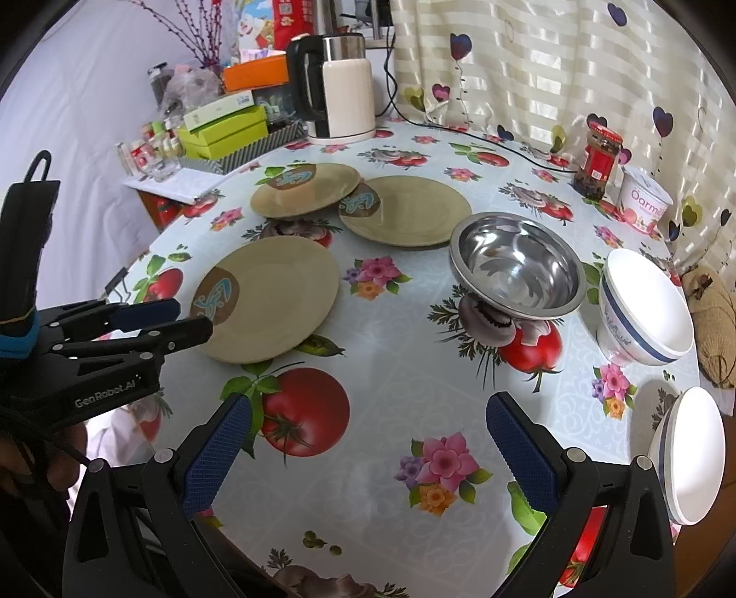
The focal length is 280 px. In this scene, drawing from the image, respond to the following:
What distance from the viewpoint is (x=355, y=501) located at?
0.488ft

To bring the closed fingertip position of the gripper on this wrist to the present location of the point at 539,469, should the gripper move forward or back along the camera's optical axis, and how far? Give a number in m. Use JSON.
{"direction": "back", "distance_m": 0.067}

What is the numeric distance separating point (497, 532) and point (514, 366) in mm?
124

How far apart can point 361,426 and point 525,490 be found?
0.416ft

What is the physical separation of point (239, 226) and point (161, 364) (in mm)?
265

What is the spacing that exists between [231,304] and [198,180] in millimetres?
420

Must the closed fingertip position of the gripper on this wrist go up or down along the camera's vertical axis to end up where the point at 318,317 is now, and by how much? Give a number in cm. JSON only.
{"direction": "up", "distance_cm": 3.3}

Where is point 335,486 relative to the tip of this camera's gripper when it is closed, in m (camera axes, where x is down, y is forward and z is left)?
(0.074, 0.026, 0.021)

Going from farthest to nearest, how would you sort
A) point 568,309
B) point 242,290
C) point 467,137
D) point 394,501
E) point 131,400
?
point 467,137, point 242,290, point 568,309, point 394,501, point 131,400

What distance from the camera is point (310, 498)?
0.494 feet

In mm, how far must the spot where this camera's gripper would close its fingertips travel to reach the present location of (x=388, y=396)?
67

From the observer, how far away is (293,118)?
1.813ft

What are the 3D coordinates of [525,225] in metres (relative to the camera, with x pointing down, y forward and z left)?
(-0.086, 0.237, -0.156)

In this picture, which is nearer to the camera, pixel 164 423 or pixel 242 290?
pixel 164 423

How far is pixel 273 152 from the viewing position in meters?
0.513

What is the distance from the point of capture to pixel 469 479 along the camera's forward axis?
5.93 inches

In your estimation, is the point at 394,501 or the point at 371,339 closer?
the point at 394,501

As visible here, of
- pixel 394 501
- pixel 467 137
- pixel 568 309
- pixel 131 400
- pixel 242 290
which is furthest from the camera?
pixel 467 137

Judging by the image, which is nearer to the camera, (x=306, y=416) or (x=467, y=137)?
(x=306, y=416)

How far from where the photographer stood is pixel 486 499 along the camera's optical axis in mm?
140

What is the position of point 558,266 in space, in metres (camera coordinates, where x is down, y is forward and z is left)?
(-0.044, 0.220, -0.180)

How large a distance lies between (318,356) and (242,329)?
0.249 feet

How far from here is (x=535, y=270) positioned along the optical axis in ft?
0.792

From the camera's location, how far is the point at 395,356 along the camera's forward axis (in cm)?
21.0

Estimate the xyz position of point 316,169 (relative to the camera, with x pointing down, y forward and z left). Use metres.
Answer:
(-0.213, 0.380, 0.075)

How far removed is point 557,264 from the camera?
22.1 cm

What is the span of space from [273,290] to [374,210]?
0.147 meters
